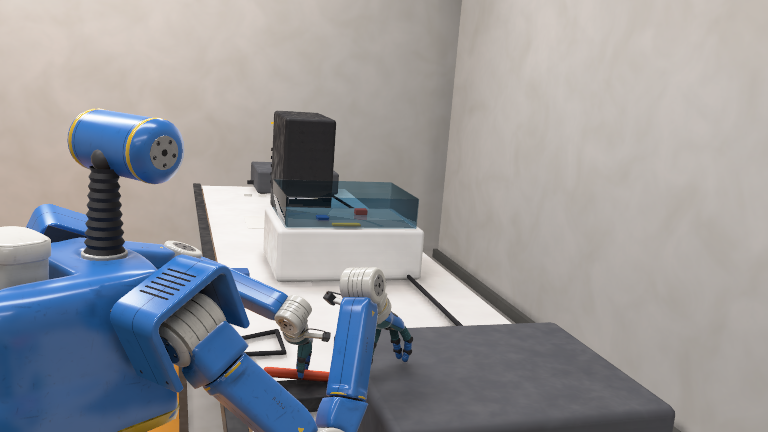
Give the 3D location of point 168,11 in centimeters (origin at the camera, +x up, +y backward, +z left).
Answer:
(160.9, -538.7, 169.6)

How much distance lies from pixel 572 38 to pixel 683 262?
5.347 feet

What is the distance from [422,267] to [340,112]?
3104 mm

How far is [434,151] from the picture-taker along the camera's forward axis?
6291mm

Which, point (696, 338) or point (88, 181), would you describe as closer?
point (696, 338)

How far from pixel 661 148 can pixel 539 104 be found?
1.265m

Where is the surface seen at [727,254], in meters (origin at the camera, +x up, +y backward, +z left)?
(-0.169, -3.004, -1.508)

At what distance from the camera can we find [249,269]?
2896 millimetres

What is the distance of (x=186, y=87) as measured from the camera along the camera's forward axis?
555.1 cm

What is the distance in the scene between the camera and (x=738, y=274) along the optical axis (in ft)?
9.661

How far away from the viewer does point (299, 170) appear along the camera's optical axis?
372.0 cm

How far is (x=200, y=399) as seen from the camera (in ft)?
11.022

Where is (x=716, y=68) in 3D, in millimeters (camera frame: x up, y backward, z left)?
(663, -3077, -1495)

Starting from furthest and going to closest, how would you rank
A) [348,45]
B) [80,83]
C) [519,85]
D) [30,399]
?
[348,45]
[80,83]
[519,85]
[30,399]

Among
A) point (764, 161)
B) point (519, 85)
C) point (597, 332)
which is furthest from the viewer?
point (519, 85)

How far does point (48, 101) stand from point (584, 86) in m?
3.976

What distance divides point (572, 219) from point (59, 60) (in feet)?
13.057

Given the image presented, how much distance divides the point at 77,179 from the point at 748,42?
4771 mm

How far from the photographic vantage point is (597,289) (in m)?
3.919

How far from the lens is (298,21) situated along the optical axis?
5687 millimetres

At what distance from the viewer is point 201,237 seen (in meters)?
3.284

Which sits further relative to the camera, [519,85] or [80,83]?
[80,83]
